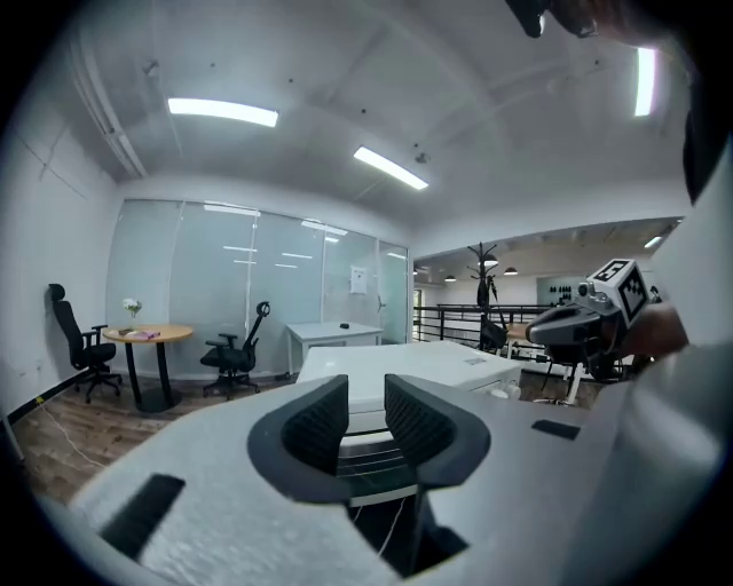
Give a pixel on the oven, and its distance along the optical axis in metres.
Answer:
(401, 367), 0.309 metres

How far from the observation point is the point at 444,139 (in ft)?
6.99

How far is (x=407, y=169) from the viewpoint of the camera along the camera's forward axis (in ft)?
6.75

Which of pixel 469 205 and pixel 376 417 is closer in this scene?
pixel 376 417

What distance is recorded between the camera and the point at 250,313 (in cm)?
210.8

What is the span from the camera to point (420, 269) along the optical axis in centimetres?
473.7

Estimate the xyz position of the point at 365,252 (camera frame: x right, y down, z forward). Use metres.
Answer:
(-0.012, -0.764, 3.264)

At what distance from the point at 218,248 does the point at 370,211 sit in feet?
9.12

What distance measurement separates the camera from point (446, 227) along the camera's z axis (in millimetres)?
3335

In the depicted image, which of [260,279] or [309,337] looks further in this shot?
[260,279]

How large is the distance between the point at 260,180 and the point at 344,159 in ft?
4.76

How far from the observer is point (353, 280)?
307.2cm

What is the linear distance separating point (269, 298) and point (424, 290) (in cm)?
397.0

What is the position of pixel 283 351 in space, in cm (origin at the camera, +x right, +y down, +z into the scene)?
(-122.4, 88.7, 233.3)

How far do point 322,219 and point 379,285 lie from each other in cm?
164.4

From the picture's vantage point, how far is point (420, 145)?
2329 mm

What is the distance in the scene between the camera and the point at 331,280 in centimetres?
283.3

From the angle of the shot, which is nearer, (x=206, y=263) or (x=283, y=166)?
(x=206, y=263)
